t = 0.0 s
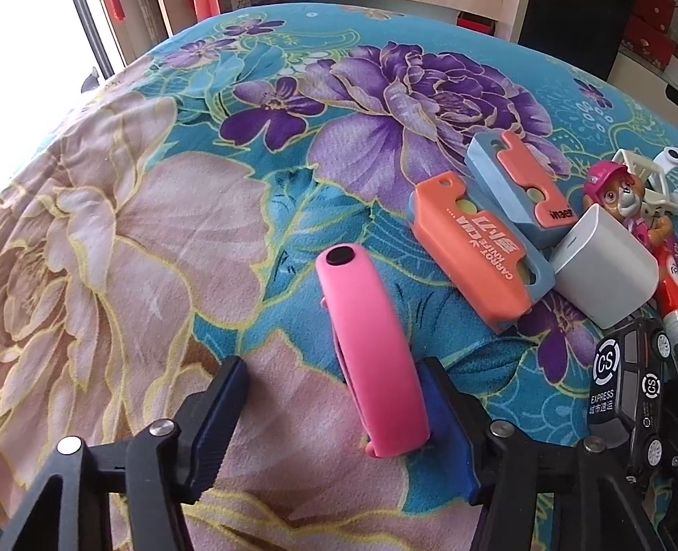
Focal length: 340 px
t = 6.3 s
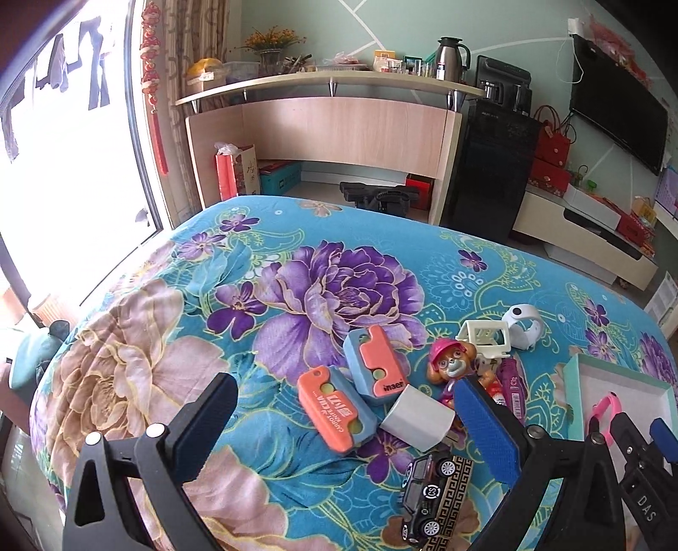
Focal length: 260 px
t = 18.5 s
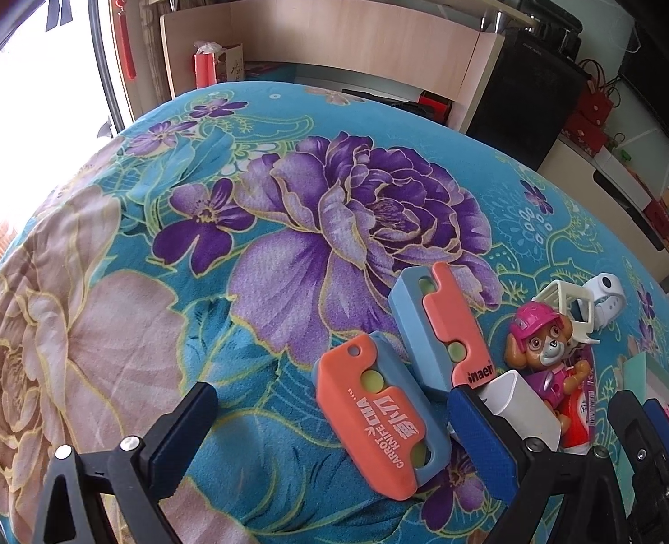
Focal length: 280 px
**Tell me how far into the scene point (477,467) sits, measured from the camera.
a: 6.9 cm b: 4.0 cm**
a

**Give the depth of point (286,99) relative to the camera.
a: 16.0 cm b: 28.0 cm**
b

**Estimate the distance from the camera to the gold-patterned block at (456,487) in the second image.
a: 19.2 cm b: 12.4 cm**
b

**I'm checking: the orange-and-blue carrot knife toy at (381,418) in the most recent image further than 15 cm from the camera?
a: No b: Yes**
a

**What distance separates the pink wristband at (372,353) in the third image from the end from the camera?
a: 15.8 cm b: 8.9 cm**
b

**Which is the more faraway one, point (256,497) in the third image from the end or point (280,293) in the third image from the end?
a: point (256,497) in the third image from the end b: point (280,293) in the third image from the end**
b

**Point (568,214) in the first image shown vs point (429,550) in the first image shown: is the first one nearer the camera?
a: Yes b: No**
b

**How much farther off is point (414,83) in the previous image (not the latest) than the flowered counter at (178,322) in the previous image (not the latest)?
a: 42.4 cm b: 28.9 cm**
a

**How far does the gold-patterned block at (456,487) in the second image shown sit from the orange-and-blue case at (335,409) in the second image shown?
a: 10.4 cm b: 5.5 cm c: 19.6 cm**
a

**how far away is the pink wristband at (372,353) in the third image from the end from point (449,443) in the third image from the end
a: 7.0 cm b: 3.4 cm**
b

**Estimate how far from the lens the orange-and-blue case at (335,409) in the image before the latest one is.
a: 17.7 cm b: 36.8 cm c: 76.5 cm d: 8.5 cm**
a

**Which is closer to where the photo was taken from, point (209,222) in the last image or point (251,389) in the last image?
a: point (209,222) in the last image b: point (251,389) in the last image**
b

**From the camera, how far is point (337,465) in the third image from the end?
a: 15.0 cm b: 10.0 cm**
b

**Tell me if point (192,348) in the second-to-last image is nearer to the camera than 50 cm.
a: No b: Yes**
b

